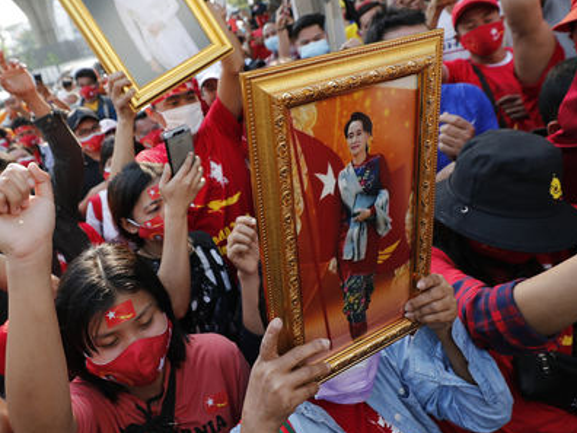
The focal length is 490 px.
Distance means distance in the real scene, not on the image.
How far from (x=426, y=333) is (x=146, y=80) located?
4.97ft

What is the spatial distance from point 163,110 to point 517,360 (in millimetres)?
2440

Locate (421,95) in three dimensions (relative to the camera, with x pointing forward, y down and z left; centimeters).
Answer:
(123, -30, -32)

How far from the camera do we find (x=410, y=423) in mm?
1542

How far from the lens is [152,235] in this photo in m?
2.37

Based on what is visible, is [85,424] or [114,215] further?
[114,215]

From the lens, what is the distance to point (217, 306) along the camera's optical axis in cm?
233

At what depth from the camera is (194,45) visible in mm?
2103

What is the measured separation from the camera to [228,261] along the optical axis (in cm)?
262

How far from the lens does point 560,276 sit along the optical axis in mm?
1341

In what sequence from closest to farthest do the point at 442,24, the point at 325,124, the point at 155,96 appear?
the point at 325,124 < the point at 155,96 < the point at 442,24

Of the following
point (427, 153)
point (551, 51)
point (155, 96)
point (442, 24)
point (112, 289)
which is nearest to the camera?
point (427, 153)

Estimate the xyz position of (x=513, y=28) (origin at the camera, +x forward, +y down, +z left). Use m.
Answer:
(2.66, -0.98, -1.15)

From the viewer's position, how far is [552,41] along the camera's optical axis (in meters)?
2.77

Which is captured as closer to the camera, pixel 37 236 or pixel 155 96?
pixel 37 236

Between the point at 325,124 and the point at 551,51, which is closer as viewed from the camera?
the point at 325,124

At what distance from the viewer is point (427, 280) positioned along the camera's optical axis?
1417 millimetres

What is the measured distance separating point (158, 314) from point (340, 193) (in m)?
0.87

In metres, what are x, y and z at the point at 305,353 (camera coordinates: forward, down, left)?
(1.18, 0.32, -0.03)

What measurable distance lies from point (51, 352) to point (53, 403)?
0.47ft

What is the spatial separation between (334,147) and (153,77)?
1.29 m

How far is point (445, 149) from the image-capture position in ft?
7.28

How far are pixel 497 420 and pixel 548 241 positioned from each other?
56cm
